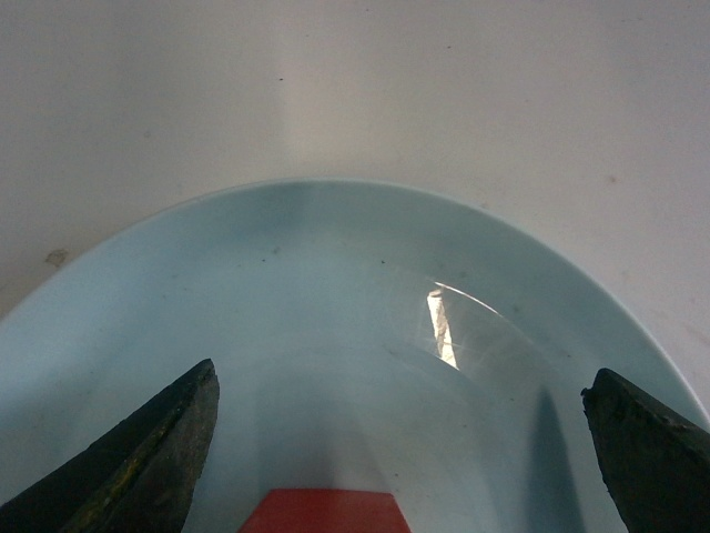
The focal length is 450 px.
Q1. How much approach distance remains between the fingertips and the blue plate at (333, 289)? Roughly is fine.
A1. 28 mm.

Q2. The blue plate at (333, 289) is the target. How far do I shift sideways and vertically to align? Roughly is fine.
A2. Left by 17 mm, then up by 6 mm.

